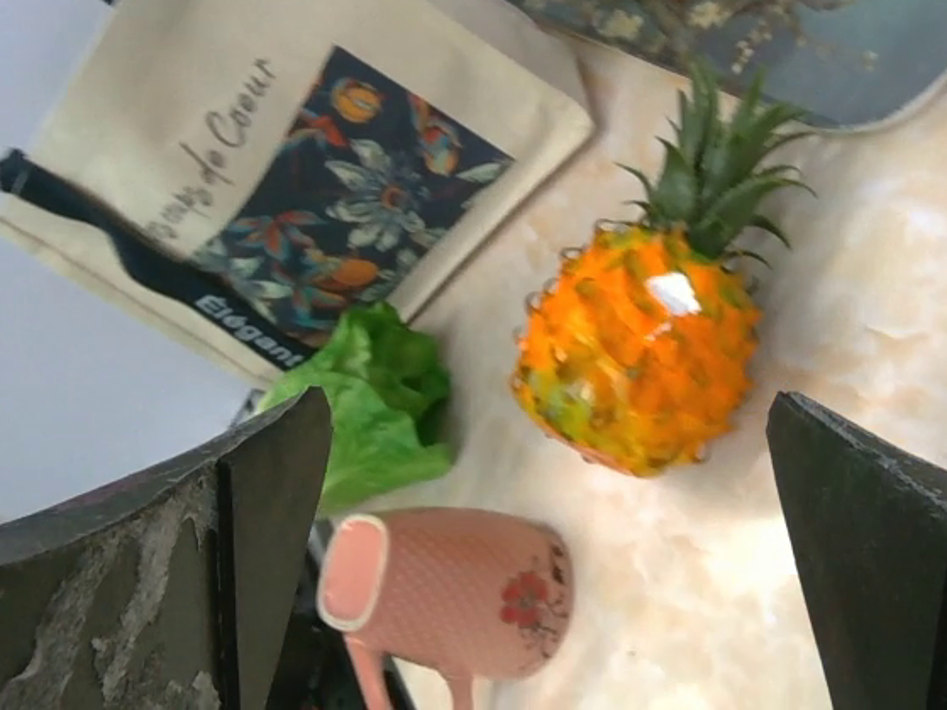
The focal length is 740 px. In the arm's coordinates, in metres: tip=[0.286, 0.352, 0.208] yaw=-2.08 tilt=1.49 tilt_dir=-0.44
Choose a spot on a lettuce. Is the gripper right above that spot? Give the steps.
Lettuce: at (375, 405)
Spot straight below the gripper: (898, 586)
Gap right in the image ≈ -0.247 m
Gap up in the image ≈ 0.129 m
Image right, in the arm's axes = (cos(yaw), sin(yaw)) = (cos(-2.08), sin(-2.08)) = (-0.487, -0.873)
Image up, in the arm's axes = (-sin(yaw), cos(yaw)) = (0.873, -0.487)
Move = gap right × image right + gap up × image up = -0.247 × (-0.487, -0.873) + 0.129 × (0.873, -0.487) = (0.233, 0.153) m
New position = tip + move = (0.286, 0.352) + (0.233, 0.153) = (0.519, 0.505) m
Length of the move = √(0.233² + 0.153²) = 0.279 m
Lined up (within 0.02 m)? 0.279 ≥ 0.02, so no
